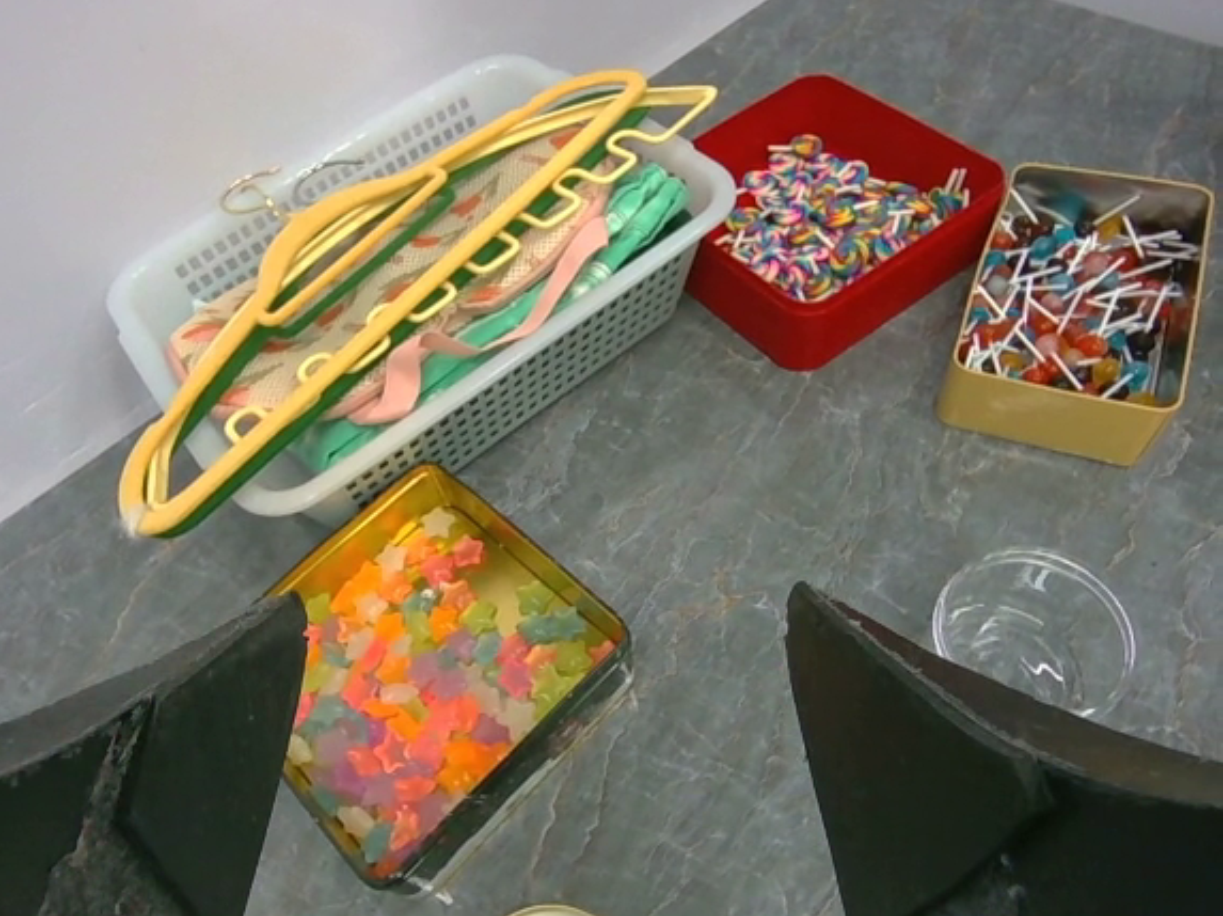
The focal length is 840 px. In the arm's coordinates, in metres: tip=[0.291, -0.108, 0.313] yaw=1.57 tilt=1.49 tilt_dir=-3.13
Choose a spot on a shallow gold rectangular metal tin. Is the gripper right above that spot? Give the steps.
Shallow gold rectangular metal tin: at (982, 402)
Spot straight below the gripper: (676, 902)
Error right in the image ≈ 0.202 m
Error up in the image ≈ 0.253 m
Image right, in the arm's axes = (cos(yaw), sin(yaw)) = (cos(1.57), sin(1.57)) = (0.001, 1.000)
Image up, in the arm's axes = (-sin(yaw), cos(yaw)) = (-1.000, 0.001)
Move = error right × image right + error up × image up = 0.202 × (0.001, 1.000) + 0.253 × (-1.000, 0.001) = (-0.253, 0.202) m
Goal = tip + move = (0.291, -0.108) + (-0.253, 0.202) = (0.038, 0.094) m
Distance to move = √((-0.253)² + 0.202²) = 0.324 m
Lined up (within 0.02 m)? 0.324 ≥ 0.02, so no
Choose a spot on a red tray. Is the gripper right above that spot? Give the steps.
Red tray: at (799, 334)
Spot straight below the gripper: (676, 902)
Error right in the image ≈ 0.107 m
Error up in the image ≈ 0.314 m
Image right, in the arm's axes = (cos(yaw), sin(yaw)) = (cos(1.57), sin(1.57)) = (0.001, 1.000)
Image up, in the arm's axes = (-sin(yaw), cos(yaw)) = (-1.000, 0.001)
Move = error right × image right + error up × image up = 0.107 × (0.001, 1.000) + 0.314 × (-1.000, 0.001) = (-0.314, 0.107) m
Goal = tip + move = (0.291, -0.108) + (-0.314, 0.107) = (-0.023, -0.001) m
Distance to move = √((-0.314)² + 0.107²) = 0.332 m
Lined up (within 0.02 m)? 0.332 ≥ 0.02, so no
